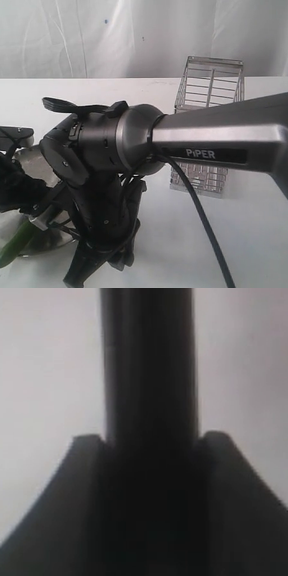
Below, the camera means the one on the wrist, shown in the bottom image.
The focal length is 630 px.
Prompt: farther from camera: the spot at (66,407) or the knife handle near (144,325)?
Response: The spot at (66,407)

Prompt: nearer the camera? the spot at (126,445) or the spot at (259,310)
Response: The spot at (126,445)

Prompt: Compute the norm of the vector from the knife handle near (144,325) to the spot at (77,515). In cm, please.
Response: 3.1 cm

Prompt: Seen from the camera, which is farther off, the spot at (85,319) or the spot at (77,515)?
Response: The spot at (85,319)

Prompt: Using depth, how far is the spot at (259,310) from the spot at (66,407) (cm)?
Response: 4.9 cm

